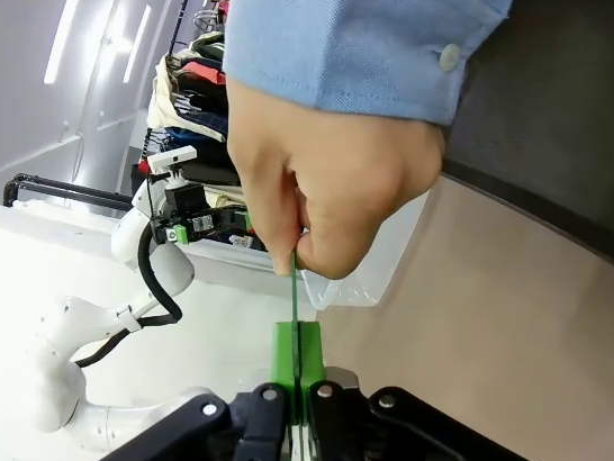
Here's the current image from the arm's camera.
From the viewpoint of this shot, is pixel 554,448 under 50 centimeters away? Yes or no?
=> yes
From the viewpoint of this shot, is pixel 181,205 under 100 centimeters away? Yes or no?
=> yes
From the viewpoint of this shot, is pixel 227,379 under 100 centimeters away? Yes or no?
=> no
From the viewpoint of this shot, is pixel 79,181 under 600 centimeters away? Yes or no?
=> yes
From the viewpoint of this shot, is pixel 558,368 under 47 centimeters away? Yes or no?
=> yes
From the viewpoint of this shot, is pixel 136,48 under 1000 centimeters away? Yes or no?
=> yes
